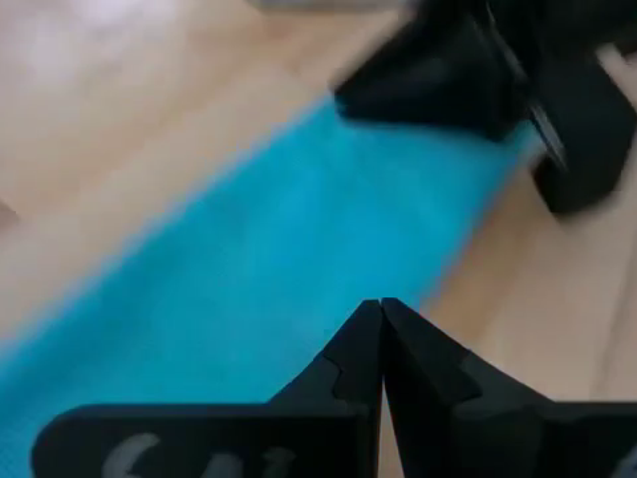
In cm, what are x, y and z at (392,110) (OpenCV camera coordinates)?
(3.7, -6.3, 21.2)

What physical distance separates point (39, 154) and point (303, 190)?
12.2 cm

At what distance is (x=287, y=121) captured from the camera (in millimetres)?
229

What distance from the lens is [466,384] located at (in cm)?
6.1

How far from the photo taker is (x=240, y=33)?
27.1cm

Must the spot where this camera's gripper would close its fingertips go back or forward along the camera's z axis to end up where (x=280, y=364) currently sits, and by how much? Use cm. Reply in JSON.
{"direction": "forward", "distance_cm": 4.3}

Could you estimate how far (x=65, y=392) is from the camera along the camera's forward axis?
0.142m

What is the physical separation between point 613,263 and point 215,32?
0.842 ft

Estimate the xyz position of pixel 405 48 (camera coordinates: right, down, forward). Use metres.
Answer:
(0.043, -0.093, 0.209)

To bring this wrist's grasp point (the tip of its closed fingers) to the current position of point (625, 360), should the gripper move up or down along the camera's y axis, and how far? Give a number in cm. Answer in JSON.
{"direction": "down", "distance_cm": 2.9}

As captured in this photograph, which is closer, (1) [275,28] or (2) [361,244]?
(2) [361,244]

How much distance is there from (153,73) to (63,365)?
16.4cm

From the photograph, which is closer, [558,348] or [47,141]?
[558,348]

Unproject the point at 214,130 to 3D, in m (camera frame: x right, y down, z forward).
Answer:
(-0.052, -0.055, 0.220)

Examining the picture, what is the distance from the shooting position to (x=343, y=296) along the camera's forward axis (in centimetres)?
16.9

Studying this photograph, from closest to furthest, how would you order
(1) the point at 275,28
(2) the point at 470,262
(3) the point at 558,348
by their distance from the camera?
(3) the point at 558,348, (2) the point at 470,262, (1) the point at 275,28

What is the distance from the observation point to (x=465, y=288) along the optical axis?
0.180 m

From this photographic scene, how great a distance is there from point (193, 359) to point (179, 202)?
0.074 meters

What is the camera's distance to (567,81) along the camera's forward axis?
0.148 m

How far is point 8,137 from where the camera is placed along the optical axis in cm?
20.5

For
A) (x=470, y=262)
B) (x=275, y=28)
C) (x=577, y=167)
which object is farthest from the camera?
(x=275, y=28)

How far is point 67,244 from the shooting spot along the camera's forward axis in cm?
17.6

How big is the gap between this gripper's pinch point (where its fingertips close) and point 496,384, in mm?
49

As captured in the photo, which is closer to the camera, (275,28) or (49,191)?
(49,191)

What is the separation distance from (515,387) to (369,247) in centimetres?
12.3

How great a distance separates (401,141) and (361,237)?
6.3 cm

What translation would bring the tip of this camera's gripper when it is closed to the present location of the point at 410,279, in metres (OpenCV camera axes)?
(0.023, -0.003, 0.069)
